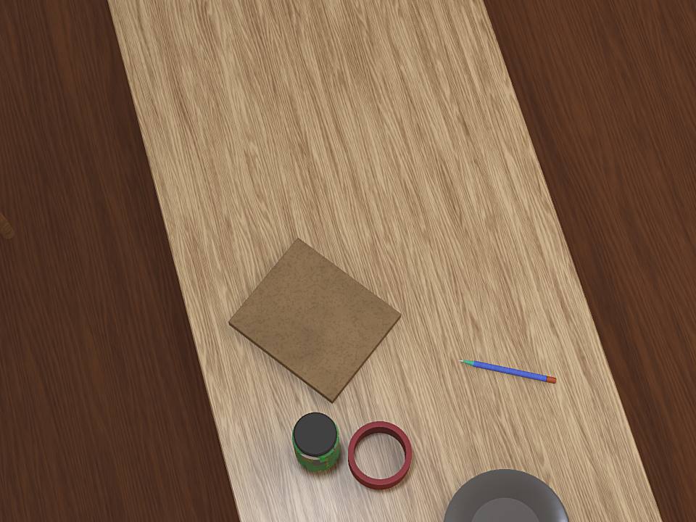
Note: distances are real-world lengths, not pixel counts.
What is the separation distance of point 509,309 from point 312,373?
0.317 meters

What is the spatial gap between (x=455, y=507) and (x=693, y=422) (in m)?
1.146

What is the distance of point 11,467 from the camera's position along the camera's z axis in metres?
2.985

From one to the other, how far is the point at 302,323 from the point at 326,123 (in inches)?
13.27

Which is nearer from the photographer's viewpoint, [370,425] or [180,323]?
[370,425]

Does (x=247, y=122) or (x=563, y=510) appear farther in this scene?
(x=247, y=122)

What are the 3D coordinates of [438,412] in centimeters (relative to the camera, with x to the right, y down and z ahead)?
(13.6, 22.5, 208.5)

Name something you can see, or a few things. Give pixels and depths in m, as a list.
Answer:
- pen [511, 371]: 2.094 m
- jar [316, 441]: 1.936 m

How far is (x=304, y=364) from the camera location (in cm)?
208.5

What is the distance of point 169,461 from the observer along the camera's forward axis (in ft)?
9.804

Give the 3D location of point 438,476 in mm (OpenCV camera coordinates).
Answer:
(134, 317, 2056)

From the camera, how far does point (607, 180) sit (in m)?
3.179

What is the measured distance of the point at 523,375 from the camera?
209.3cm

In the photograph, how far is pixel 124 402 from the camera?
3.027m

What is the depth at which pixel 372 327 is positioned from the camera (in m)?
2.102

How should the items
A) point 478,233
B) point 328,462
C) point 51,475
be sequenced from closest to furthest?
1. point 328,462
2. point 478,233
3. point 51,475

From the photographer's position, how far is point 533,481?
2.037 m

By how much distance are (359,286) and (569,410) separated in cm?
36.4
